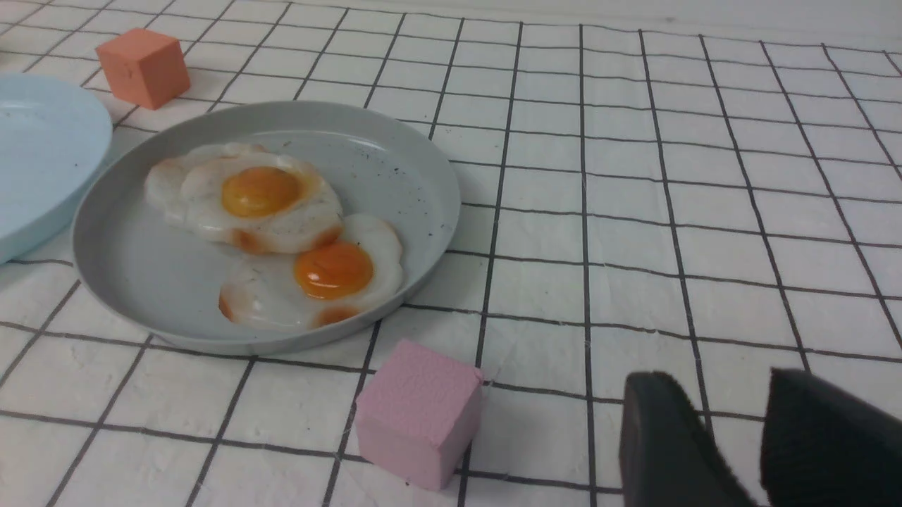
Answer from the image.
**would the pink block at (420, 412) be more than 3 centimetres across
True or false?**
true

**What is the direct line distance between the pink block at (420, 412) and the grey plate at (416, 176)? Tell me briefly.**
17.9 centimetres or so.

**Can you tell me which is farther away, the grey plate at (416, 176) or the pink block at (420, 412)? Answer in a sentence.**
It's the grey plate.

